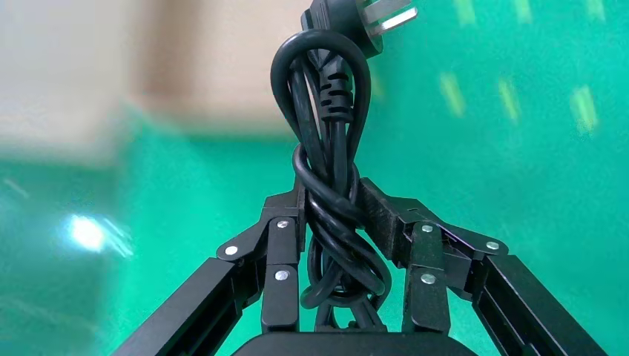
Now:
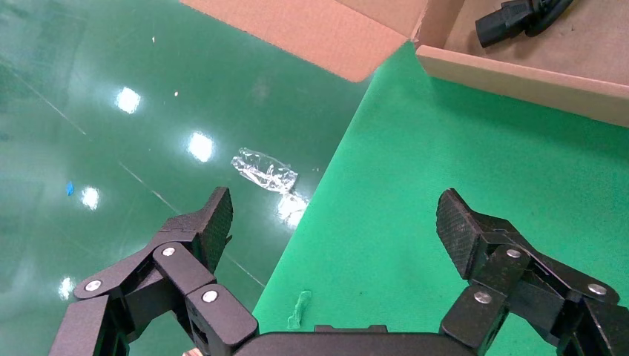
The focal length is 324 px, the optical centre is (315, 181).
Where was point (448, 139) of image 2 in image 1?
[211, 197]
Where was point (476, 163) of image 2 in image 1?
[234, 209]
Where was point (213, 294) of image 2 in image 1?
on the gripper
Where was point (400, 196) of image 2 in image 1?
[192, 253]
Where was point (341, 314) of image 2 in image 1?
out of view
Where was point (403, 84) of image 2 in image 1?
[168, 162]
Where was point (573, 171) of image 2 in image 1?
hidden
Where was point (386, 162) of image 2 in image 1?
[173, 228]
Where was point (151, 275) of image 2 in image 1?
on the gripper
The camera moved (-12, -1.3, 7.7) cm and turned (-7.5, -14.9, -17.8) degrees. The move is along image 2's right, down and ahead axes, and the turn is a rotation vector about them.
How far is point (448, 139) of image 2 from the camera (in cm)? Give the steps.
In image 1: (211, 197)
Lens distortion: small
Without the rotation = (211, 197) rotated by (7.5, 14.9, 17.8) degrees = (304, 137)
Disparity in x = 304 - 448 = -144 px
Pixels from centre = 304 - 315 = -11 px
Depth = (focal length * move right - pixels from centre * move ahead) / disparity = (324 * (-12) - (-11) * 7.7) / (-144) = (-3888 - (-84.7)) / (-144) = -3803.3 / (-144) = 26.4 cm
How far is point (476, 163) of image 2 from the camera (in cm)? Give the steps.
In image 1: (234, 209)
Lens distortion: small
Without the rotation = (234, 209) rotated by (7.5, 14.9, 17.8) degrees = (321, 154)
Disparity in x = 321 - 476 = -155 px
Pixels from centre = 321 - 315 = 6 px
Depth = (focal length * move right - pixels from centre * move ahead) / disparity = (324 * (-12) - 6 * 7.7) / (-155) = (-3888 - 46.2) / (-155) = -3934.2 / (-155) = 25.4 cm
